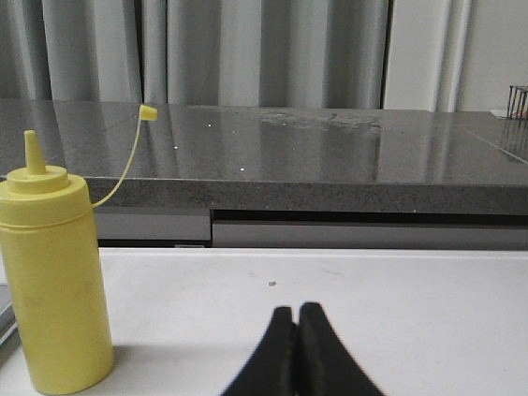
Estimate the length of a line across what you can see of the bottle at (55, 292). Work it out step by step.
Physical size ≈ 19.9 cm
Endpoints: (33, 131), (70, 392)
Apparent size = sqrt((70 - 33)^2 + (392 - 131)^2) = 264 px
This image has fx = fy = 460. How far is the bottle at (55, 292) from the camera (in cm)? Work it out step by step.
Distance from the camera = focal length * physical size / apparent size = 460 * 19.9 / 264 = 34.7 cm
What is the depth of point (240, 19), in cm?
110.3
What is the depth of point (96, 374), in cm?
36.9
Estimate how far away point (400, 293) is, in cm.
51.6
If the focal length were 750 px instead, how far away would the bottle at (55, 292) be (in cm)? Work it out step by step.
Distance from the camera = focal length * physical size / apparent size = 750 * 19.9 / 264 = 56.5 cm
